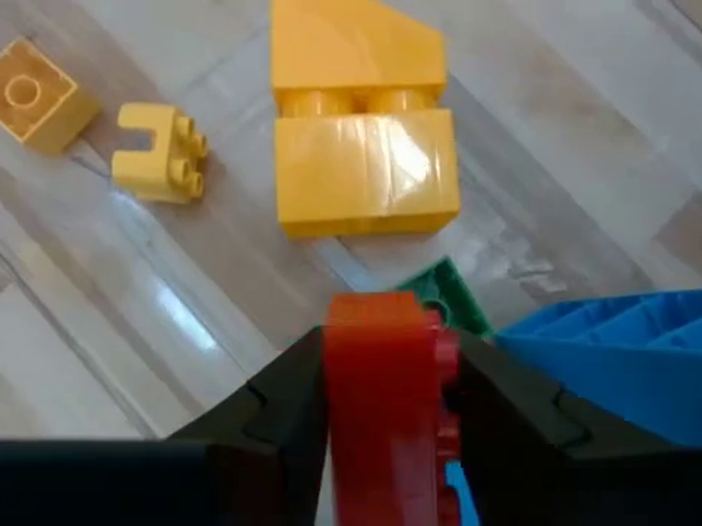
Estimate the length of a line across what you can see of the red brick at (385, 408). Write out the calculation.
Real size ≈ 2.1 cm
Opposite edges: (328, 409), (445, 408)
Apparent size = √((445 − 328)² + (409 − 408)²) = 117 px
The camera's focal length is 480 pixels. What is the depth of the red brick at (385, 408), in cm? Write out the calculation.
Depth = focal length × real size ÷ apparent size = 480 × 2.1 ÷ 117 = 8.6 cm
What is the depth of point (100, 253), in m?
0.197
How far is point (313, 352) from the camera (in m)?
0.088
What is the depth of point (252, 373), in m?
0.192
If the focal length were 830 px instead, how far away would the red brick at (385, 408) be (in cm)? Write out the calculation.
Depth = focal length × real size ÷ apparent size = 830 × 2.1 ÷ 117 = 14.9 cm
